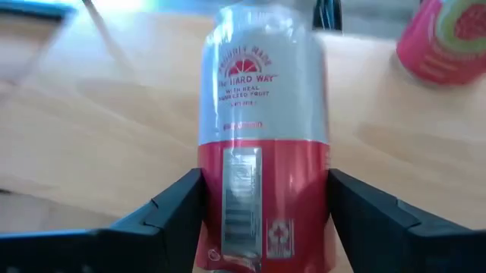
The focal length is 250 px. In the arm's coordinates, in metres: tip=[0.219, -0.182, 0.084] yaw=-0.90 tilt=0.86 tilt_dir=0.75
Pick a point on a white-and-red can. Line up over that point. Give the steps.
White-and-red can: at (263, 144)
Spot straight below the gripper: (271, 178)
Error right in the image ≈ -0.002 m
Error up in the image ≈ 0.003 m
Image right, in the arm's axes = (cos(yaw), sin(yaw)) = (cos(-0.90), sin(-0.90)) = (0.622, -0.783)
Image up, in the arm's axes = (-sin(yaw), cos(yaw)) = (0.783, 0.622)
Move = error right · image right + error up · image up = -0.002 · (0.622, -0.783) + 0.003 · (0.783, 0.622) = (0.001, 0.003) m
New position = tip + move = (0.219, -0.182) + (0.001, 0.003) = (0.220, -0.179) m
Distance to move = √(0.001² + 0.003²) = 0.003 m
Lined up before moving (within 0.02 m)? 0.003 < 0.02, so yes
